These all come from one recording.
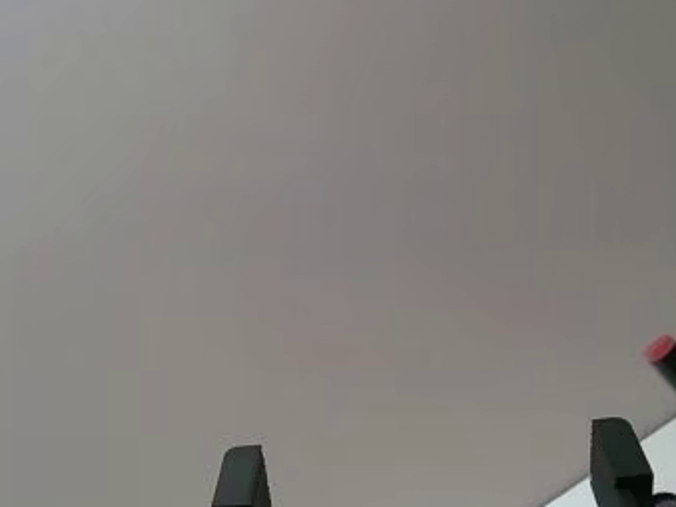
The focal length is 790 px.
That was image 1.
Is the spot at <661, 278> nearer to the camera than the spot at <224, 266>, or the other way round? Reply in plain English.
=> The spot at <224, 266> sits closer.
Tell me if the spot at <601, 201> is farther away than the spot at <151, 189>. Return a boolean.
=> True
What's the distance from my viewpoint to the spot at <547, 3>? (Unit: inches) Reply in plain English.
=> 17.4 in, roughly.
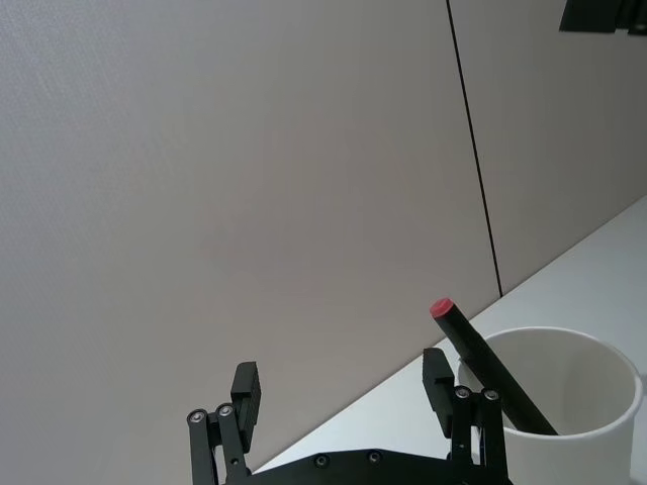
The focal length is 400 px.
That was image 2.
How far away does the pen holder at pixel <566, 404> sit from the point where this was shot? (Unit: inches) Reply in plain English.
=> It's 9.9 in away.
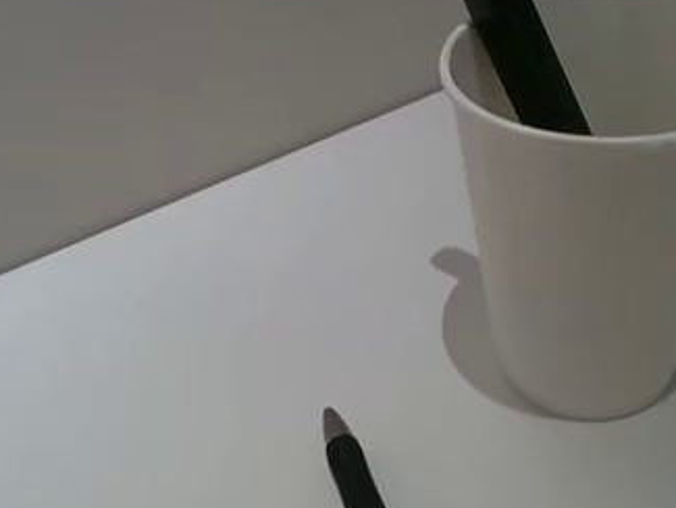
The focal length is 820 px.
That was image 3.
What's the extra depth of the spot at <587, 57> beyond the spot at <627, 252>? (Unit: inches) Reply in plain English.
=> About 1.6 in.
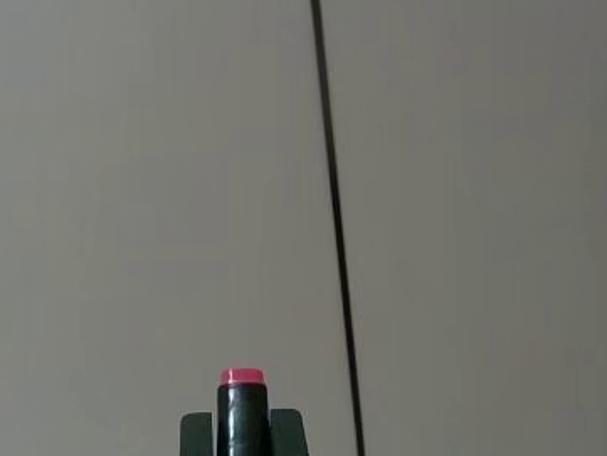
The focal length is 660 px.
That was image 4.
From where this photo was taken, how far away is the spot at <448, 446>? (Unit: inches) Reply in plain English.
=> Depth: 13.4 in.
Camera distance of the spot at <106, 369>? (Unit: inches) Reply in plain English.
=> About 12.0 in from the camera.
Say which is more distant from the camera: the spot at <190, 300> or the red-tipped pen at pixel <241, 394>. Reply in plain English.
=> Looks like the spot at <190, 300>.
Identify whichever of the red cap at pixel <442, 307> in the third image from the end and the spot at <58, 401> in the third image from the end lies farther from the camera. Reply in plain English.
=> The spot at <58, 401> in the third image from the end is the farther one.
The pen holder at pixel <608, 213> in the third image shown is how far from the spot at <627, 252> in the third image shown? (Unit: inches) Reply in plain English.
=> approx 0.7 in
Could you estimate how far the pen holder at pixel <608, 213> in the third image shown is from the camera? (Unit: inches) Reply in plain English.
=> Looks like 8.0 in.
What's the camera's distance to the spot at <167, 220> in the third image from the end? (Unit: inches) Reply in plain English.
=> It's about 11.5 in away.
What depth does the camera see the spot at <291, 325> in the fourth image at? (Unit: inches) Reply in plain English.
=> Roughly 12.1 in.
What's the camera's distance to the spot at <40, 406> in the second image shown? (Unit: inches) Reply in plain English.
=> Somewhere near 10.4 in.
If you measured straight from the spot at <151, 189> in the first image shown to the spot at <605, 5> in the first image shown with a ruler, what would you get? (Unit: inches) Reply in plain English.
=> Straight line: 11.2 in.
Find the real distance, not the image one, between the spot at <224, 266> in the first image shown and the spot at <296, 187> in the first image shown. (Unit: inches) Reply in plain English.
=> approx 2.3 in
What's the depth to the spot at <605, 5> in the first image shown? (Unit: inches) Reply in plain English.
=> About 17.8 in.
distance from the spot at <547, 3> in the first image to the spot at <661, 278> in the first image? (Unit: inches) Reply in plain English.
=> The distance is about 7.6 in.
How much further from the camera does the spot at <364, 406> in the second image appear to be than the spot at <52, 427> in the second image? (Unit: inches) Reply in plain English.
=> Around 5.0 in deeper.
